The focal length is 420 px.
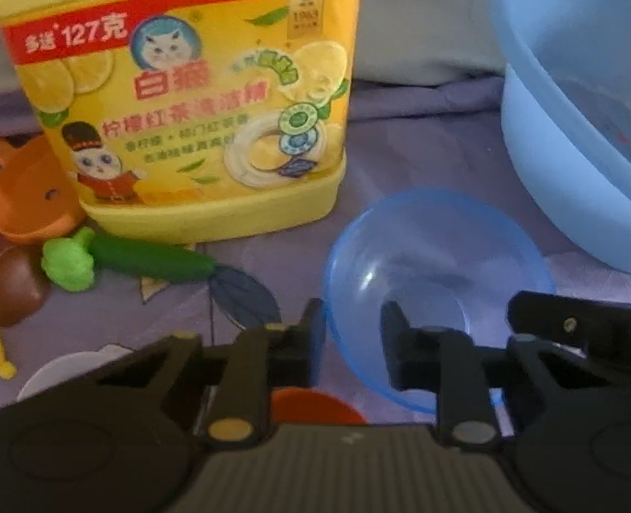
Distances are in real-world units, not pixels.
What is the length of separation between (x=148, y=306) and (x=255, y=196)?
3.34 inches

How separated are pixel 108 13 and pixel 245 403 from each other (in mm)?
124

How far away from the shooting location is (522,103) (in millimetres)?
203

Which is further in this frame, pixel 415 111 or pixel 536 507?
pixel 415 111

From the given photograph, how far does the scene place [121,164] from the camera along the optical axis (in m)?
0.167

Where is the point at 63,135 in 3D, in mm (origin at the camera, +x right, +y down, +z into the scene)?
(-111, -48, 150)

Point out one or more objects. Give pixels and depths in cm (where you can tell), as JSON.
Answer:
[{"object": "large blue basin", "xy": [598, 198], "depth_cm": 17.4}, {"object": "yellow detergent jug", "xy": [180, 47], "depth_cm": 12.5}, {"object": "small clear-blue bowl", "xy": [437, 254]}, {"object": "small orange bowl", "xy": [314, 407], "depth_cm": 15.9}, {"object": "toy cucumber", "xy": [147, 262], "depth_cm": 21.5}]

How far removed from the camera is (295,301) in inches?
8.49

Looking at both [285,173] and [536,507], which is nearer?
[536,507]

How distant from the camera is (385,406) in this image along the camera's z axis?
0.616ft

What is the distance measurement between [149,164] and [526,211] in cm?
22.3

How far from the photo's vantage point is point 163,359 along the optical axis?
89mm

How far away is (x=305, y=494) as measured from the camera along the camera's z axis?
5.1cm

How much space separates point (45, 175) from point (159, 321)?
0.136 metres

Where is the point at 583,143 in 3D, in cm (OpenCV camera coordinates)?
(11.5, -4.6, 14.7)

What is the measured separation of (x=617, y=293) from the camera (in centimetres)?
21.0

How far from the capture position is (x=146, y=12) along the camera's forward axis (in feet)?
0.361

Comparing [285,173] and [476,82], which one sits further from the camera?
[476,82]
